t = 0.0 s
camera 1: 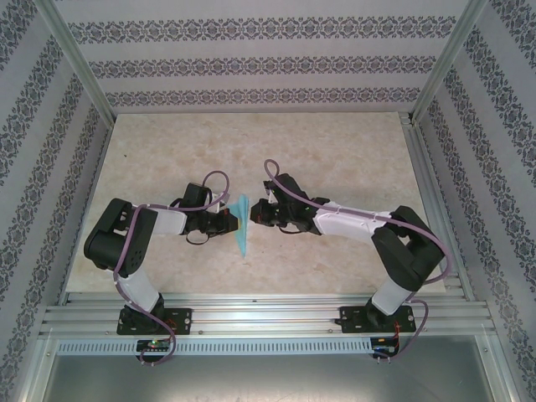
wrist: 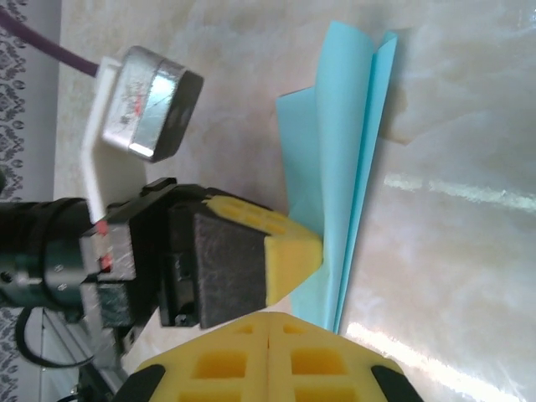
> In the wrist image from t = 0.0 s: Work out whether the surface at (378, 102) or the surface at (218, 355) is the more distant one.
the surface at (378, 102)
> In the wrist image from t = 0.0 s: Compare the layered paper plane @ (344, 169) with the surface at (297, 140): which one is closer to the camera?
the layered paper plane @ (344, 169)
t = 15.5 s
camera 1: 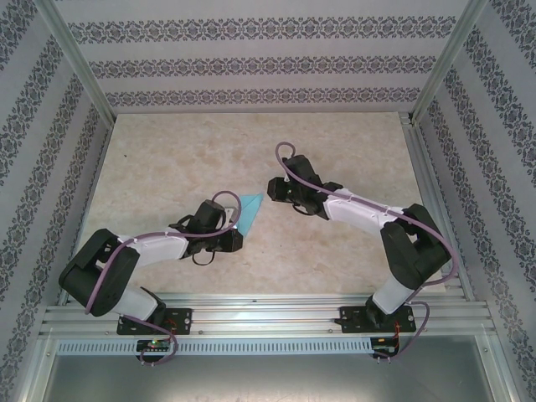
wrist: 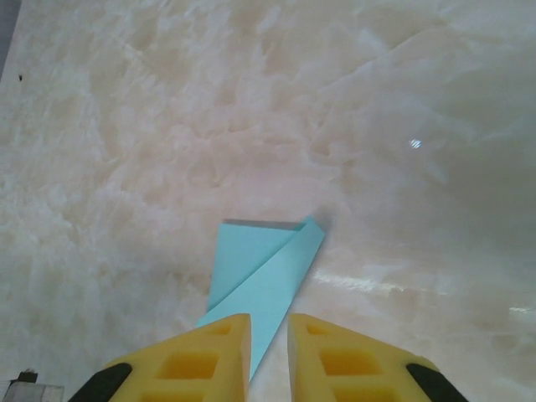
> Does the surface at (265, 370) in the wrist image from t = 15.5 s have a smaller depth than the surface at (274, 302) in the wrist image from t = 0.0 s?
nope
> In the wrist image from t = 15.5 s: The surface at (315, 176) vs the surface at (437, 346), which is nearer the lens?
the surface at (437, 346)
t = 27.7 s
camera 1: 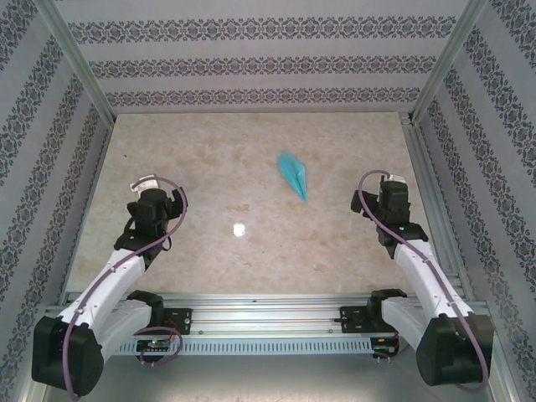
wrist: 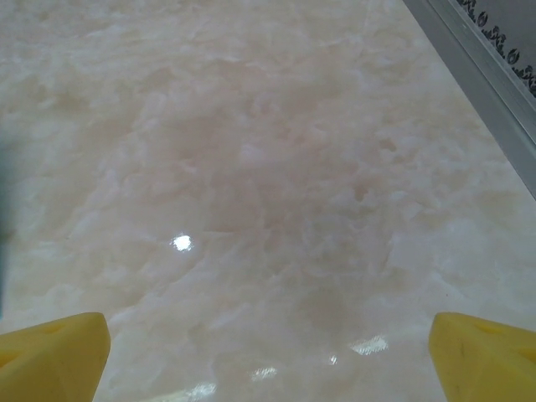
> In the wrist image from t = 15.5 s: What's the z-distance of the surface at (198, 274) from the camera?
243 millimeters
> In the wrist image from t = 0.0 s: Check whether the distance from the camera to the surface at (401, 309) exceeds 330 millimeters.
nope
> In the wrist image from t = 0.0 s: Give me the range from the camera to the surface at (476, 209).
128 millimeters
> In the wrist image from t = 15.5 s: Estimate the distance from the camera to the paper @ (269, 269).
214 millimeters
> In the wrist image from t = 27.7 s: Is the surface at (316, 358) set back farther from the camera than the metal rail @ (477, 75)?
nope
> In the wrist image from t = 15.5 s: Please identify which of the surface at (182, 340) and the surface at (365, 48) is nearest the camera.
the surface at (182, 340)
